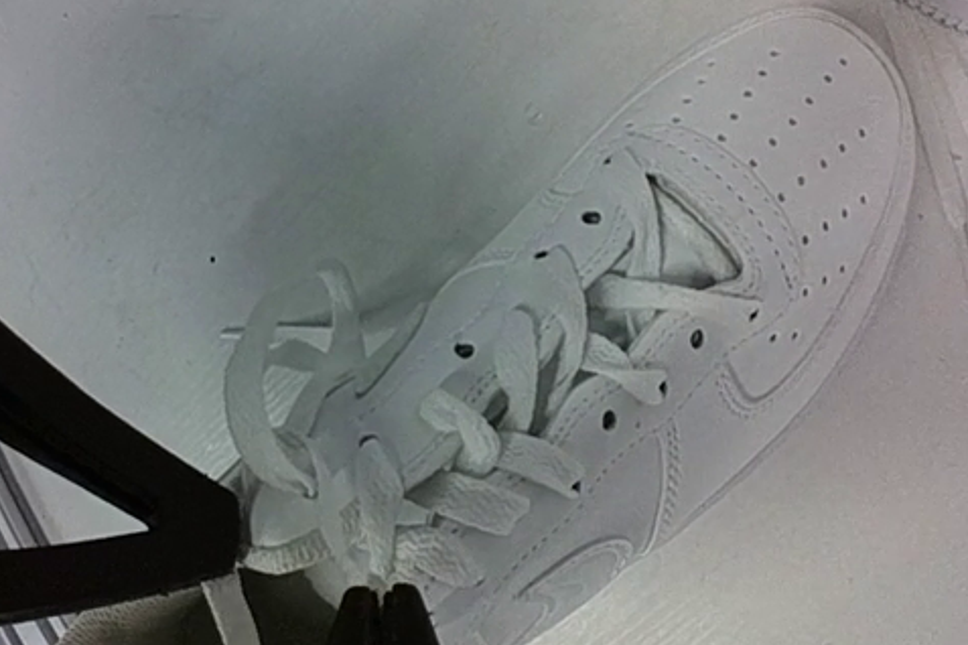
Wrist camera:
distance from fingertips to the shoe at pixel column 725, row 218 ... 0.10 m
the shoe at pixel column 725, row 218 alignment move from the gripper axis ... 0.07 m to the right, then 0.04 m up
